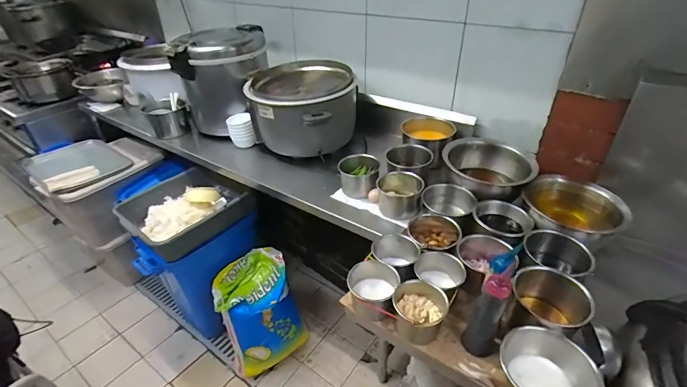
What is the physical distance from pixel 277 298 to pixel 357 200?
1.735ft

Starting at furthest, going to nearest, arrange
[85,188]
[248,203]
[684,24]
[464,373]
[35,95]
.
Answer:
[35,95]
[85,188]
[248,203]
[684,24]
[464,373]

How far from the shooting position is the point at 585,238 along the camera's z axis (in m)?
0.930

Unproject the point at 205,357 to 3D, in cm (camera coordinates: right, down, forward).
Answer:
(-61.3, 72.5, 160.2)

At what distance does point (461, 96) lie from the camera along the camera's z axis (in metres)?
1.305

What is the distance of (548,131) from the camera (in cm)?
120.4

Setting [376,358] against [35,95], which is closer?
[376,358]

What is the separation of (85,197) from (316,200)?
106.2 centimetres

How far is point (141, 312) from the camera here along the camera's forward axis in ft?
5.900

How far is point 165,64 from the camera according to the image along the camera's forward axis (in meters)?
1.545

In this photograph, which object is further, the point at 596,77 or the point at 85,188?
the point at 85,188

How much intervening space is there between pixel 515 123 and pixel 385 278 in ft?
2.437

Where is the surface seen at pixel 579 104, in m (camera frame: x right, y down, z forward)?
(0.733, -0.276, 1.125)

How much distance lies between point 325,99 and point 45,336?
1.703 metres

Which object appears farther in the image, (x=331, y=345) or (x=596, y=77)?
(x=331, y=345)

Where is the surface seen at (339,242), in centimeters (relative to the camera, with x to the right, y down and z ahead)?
(-2.3, 26.1, 192.9)

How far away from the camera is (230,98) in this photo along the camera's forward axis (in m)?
1.523

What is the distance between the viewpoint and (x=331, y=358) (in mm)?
1597

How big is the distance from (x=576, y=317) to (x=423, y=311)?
12.81 inches

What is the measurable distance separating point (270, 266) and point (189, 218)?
37.5 cm

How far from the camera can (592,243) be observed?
0.960 metres

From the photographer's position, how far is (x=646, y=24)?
100.6 cm

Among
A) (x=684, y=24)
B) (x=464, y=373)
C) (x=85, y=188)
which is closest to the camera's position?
(x=464, y=373)
